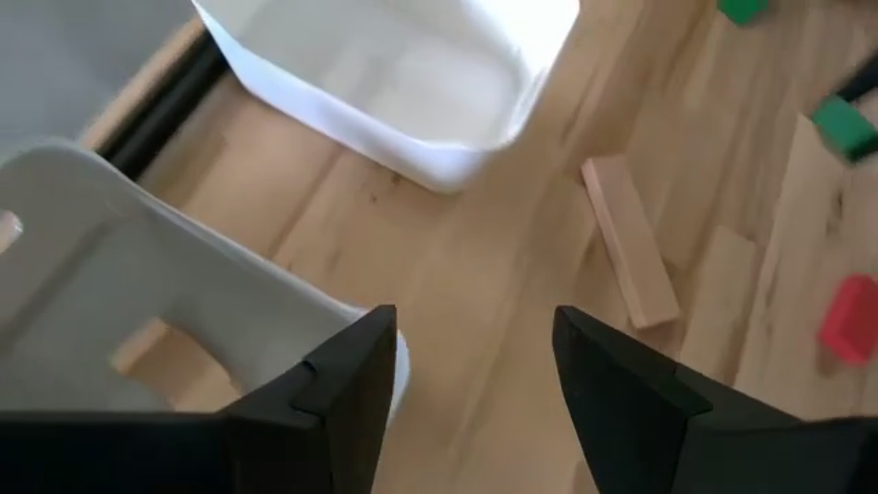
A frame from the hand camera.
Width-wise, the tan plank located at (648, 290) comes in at 32 millimeters.
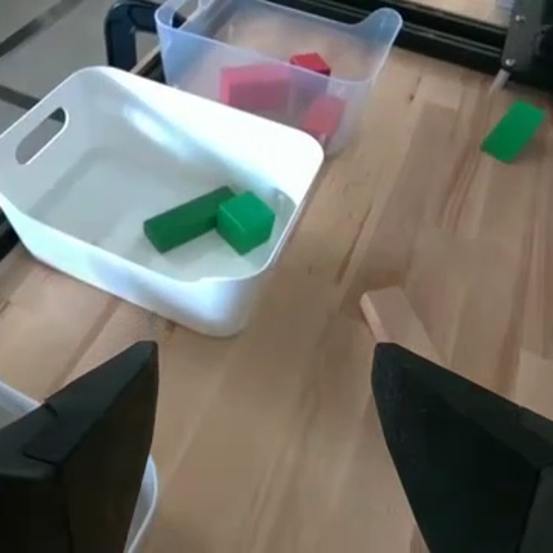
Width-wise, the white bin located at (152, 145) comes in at 206 millimeters.
